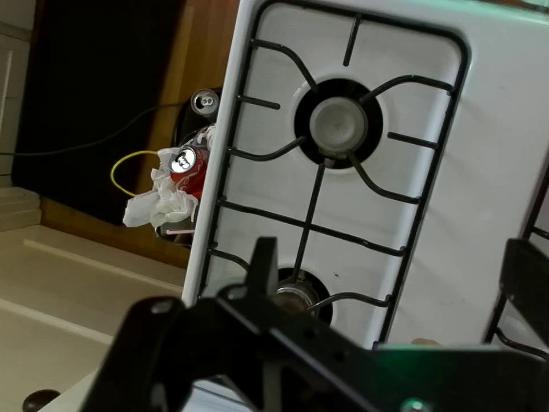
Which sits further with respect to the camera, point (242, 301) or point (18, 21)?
point (18, 21)

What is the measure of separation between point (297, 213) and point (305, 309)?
0.112 metres

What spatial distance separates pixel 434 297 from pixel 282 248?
182 mm

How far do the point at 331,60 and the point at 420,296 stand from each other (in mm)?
276

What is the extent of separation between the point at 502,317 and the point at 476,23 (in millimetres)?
304

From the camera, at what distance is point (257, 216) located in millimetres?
505

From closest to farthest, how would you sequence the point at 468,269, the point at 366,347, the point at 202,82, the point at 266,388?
the point at 266,388 < the point at 468,269 < the point at 366,347 < the point at 202,82

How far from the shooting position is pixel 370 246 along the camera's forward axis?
1.430 ft

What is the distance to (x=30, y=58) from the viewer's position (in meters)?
1.585

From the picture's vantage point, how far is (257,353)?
0.326 ft

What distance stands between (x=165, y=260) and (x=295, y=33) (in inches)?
46.68

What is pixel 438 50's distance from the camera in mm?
415

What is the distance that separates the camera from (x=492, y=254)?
42.1 cm

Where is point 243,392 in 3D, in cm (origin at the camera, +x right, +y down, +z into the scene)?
(-0.8, 4.9, 11.0)

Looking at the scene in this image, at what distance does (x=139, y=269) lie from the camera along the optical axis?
55.57 inches

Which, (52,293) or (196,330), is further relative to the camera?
(52,293)

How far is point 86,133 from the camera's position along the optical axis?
5.121 ft

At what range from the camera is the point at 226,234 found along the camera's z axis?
51.3 centimetres

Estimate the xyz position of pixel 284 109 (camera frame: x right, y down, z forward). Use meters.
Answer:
(0.012, -0.110, 0.476)

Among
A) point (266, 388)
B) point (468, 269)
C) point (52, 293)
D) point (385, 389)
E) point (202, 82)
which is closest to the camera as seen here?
point (385, 389)

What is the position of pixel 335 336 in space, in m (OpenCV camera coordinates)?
(0.013, 0.028, 0.090)

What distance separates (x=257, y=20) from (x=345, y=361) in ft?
1.453

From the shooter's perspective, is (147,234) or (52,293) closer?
(52,293)
